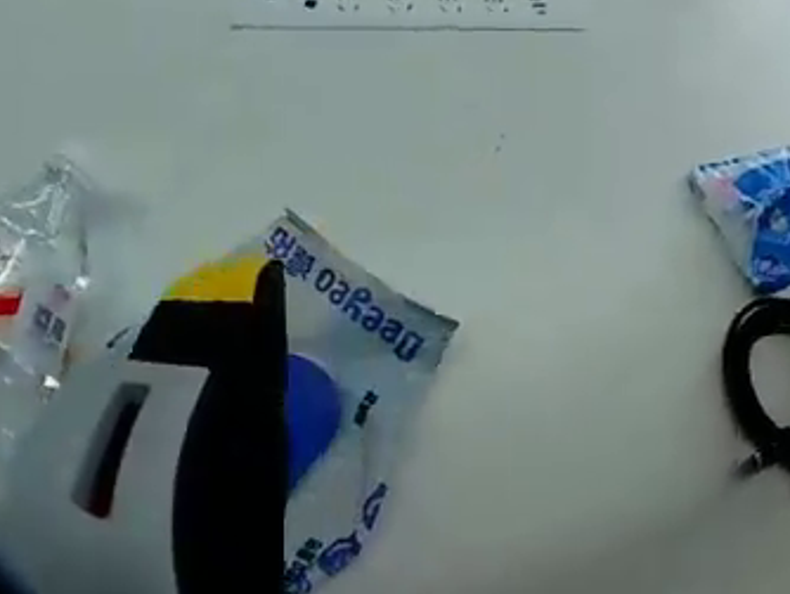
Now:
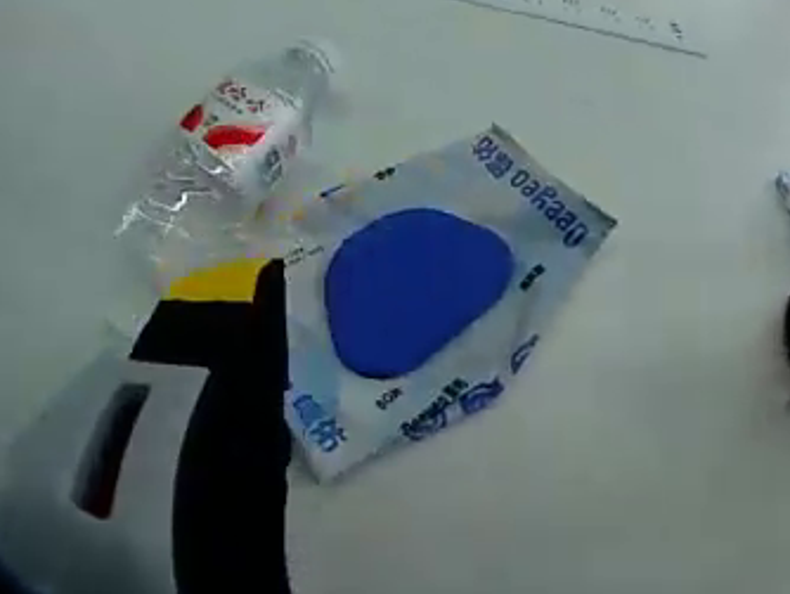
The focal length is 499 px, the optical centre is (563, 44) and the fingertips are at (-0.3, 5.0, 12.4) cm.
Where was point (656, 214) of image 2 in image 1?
[536, 258]
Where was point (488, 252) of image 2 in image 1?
[304, 382]
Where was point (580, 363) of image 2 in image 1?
[457, 484]
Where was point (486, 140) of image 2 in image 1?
[280, 233]
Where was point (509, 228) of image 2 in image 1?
[323, 349]
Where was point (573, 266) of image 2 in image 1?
[414, 386]
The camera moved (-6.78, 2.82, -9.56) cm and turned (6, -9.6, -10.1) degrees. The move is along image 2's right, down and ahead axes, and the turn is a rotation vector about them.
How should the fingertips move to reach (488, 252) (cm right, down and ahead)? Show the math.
Match in image 1: (304, 382)
Lens distortion: too large to triangulate
Depth by eye ≈ 25.3 cm
Right of the camera ≈ -4.1 cm
Down from the camera ≈ 11.3 cm
Offset = (right, down, depth) - fingertips = (-4.1, 11.3, 25.3) - (-0.3, 5.0, 12.4) = (-3.8, 6.3, 12.9) cm
Would closing now pinch that exact spot? no
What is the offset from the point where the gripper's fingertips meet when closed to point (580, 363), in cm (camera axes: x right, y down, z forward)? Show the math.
Match in image 1: (457, 484)
Lens distortion: too large to triangulate
Depth by eye ≈ 22.8 cm
Right of the camera ≈ 0.9 cm
Down from the camera ≈ 17.1 cm
Offset = (right, down, depth) - fingertips = (0.9, 17.1, 22.8) - (-0.3, 5.0, 12.4) = (1.2, 12.1, 10.4) cm
Would closing now pinch that exact spot? no
